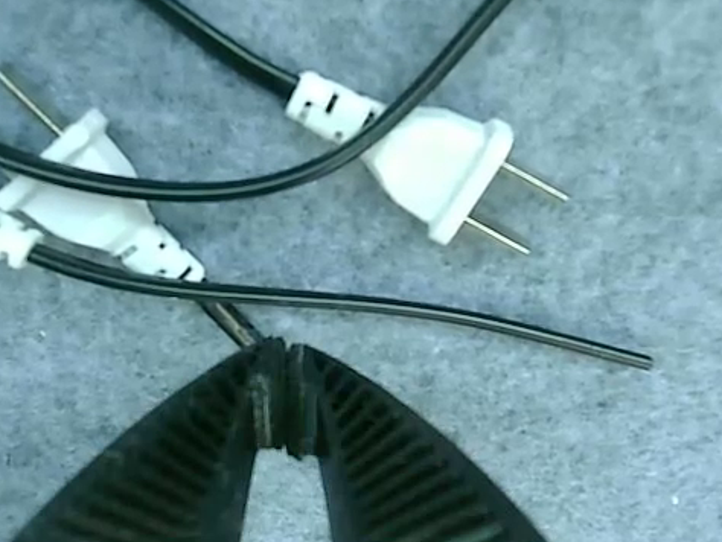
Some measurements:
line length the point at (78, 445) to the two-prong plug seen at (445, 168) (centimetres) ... 11
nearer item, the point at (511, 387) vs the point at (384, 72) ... point at (384, 72)
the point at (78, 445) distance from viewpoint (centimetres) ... 17
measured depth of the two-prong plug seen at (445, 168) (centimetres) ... 13
